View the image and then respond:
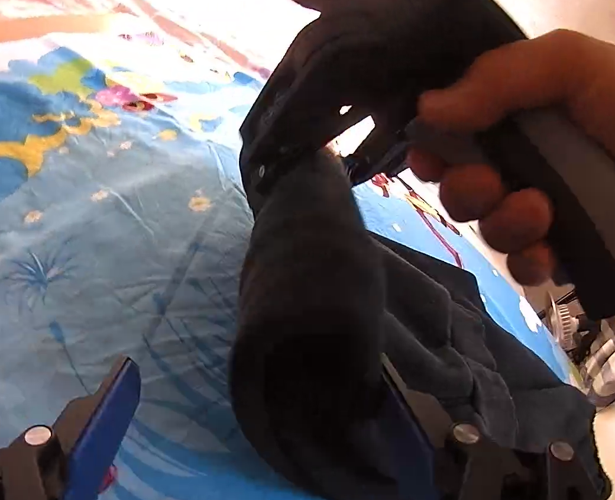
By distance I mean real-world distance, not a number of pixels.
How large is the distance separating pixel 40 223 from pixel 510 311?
60.1 cm

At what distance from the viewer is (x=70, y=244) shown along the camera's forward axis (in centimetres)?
17.9

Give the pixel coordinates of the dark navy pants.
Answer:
(314, 329)

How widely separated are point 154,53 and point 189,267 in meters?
0.418

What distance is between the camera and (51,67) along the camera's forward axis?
0.968 ft

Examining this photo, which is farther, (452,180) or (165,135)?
(165,135)

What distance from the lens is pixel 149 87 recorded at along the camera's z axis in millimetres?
383

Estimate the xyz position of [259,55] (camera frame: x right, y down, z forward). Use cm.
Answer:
(-7.9, -37.5, 62.8)

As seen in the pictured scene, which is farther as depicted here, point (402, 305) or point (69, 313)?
point (402, 305)

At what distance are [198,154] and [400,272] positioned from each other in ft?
0.659

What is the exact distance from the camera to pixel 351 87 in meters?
0.125

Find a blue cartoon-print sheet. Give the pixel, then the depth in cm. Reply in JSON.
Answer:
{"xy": [48, 235], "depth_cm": 17.5}

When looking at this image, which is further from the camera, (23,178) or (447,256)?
(447,256)

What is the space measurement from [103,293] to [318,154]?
5.37 inches

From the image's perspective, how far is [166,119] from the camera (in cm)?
33.9

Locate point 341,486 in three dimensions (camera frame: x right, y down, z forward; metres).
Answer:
(0.020, 0.113, 0.150)

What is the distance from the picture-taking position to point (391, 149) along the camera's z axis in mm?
203

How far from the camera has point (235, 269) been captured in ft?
0.784

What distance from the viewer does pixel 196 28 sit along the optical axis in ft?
2.061
